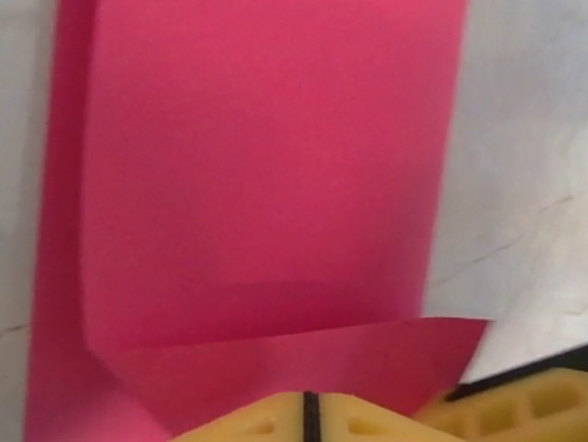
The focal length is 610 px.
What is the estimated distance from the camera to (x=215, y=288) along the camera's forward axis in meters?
0.110

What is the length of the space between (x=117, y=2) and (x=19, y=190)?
0.031 metres

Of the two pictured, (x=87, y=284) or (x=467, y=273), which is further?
(x=467, y=273)

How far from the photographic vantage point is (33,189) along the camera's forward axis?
0.087 metres

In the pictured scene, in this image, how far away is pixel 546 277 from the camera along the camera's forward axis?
0.698 ft

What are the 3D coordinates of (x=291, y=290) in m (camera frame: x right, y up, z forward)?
(0.000, -0.014, 0.124)

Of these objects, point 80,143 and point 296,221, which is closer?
point 80,143

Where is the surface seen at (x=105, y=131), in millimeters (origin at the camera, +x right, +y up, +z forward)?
(-29, 14, 93)

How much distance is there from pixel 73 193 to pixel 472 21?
115mm

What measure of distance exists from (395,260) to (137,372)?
0.233ft

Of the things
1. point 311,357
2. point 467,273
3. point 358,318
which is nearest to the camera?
point 311,357

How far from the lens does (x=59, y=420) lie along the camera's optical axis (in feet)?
0.308

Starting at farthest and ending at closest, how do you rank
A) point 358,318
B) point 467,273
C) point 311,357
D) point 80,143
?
point 467,273 → point 358,318 → point 311,357 → point 80,143

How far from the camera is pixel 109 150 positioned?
93 millimetres

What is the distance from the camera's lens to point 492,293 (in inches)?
7.33

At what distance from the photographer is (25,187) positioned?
8.6 centimetres

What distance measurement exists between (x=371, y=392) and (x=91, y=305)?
0.212ft

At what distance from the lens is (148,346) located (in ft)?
0.335

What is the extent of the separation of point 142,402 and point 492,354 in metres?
0.127

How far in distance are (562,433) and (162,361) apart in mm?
72

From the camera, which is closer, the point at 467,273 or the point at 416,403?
the point at 416,403

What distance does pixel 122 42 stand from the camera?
3.64 inches

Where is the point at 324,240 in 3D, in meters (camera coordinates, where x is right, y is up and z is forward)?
(0.006, -0.004, 0.129)
